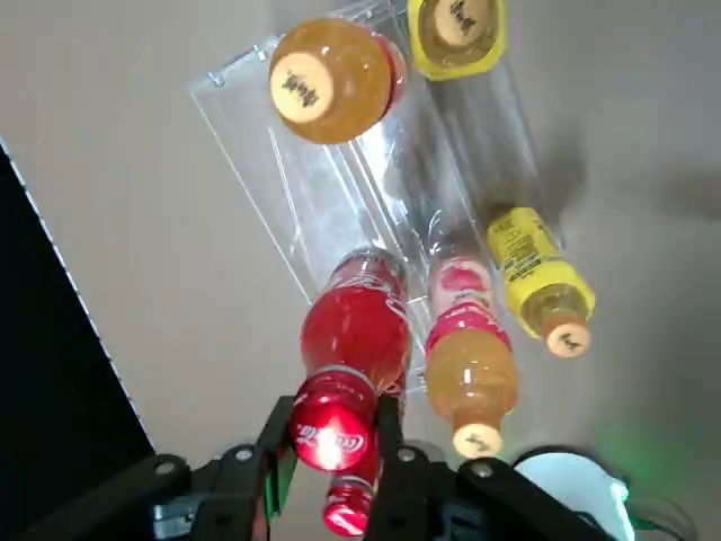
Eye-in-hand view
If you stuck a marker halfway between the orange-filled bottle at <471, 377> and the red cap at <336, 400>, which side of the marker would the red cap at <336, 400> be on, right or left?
Left.
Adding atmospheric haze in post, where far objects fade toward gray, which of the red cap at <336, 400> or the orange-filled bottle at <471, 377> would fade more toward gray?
The orange-filled bottle.
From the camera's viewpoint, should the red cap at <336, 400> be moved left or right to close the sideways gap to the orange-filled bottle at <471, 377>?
Right.
